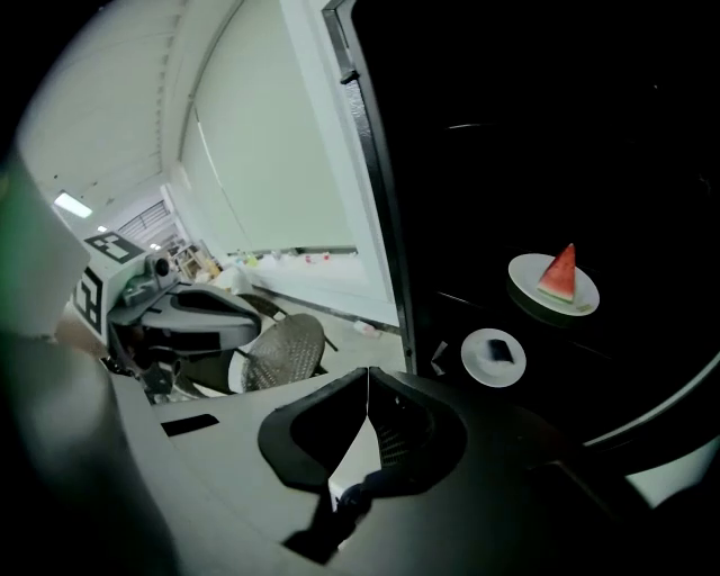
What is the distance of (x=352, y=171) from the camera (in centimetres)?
49.9

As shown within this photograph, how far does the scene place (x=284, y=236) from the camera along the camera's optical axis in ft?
4.144

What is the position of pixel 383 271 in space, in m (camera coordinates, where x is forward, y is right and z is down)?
(0.722, 0.066, -0.062)

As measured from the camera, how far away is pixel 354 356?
0.942m

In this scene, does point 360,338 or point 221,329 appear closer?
point 221,329

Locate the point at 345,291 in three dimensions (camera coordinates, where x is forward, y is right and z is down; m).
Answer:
(0.978, -0.125, 0.033)

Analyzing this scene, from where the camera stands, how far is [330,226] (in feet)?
3.219

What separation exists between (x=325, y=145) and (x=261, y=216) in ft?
3.541

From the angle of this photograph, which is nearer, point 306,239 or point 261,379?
point 261,379

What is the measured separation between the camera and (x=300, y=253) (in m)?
1.358

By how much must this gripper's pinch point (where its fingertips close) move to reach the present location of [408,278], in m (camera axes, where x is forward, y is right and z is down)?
(0.099, 0.058, -0.063)

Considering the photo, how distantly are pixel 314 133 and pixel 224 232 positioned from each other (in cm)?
211.5

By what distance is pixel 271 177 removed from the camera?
928 millimetres

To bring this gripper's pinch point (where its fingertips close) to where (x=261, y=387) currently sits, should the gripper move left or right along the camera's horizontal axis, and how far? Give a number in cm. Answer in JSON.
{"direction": "left", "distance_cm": 36.5}

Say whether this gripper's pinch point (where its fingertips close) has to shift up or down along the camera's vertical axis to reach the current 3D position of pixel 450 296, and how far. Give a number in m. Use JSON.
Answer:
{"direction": "up", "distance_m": 0.039}

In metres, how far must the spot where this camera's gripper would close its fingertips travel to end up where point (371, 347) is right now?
0.913

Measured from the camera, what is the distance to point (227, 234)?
1851 mm

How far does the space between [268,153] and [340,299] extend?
1048 millimetres

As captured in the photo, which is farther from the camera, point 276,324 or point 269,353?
point 276,324

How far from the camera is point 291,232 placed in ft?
3.885

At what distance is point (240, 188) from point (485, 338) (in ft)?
6.145

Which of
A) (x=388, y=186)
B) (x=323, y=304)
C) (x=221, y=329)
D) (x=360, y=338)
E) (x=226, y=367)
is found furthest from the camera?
(x=323, y=304)

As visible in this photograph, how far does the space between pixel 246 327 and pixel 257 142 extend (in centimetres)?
131.7

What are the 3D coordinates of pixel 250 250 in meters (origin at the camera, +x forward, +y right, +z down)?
(1.745, -1.370, -0.421)

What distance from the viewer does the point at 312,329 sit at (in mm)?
637

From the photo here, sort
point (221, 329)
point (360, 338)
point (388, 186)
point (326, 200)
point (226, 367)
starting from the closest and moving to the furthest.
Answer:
point (221, 329)
point (388, 186)
point (226, 367)
point (326, 200)
point (360, 338)

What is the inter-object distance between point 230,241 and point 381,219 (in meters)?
2.646
